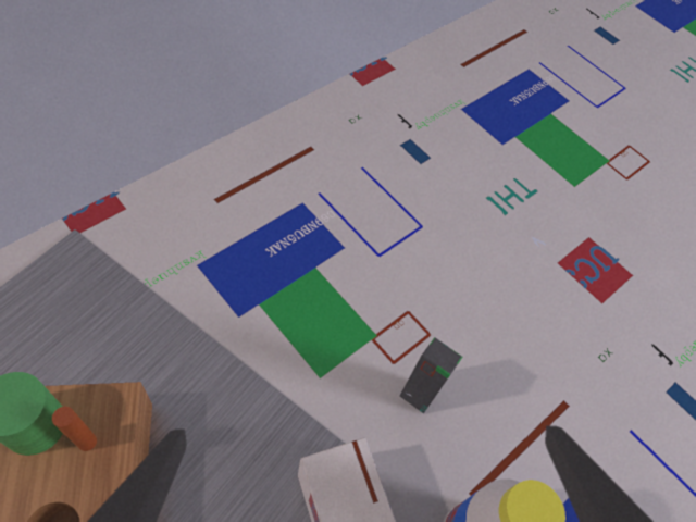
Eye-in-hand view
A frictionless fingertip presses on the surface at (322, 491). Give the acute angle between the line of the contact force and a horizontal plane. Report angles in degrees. 90°
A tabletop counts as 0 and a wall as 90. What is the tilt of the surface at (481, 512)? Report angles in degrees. 67°
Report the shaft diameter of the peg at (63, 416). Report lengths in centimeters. 1.1 cm
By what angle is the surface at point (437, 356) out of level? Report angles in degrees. 1°
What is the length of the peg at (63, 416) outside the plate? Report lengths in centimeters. 5.0 cm
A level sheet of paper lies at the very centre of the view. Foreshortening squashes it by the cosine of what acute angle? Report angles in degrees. 32°
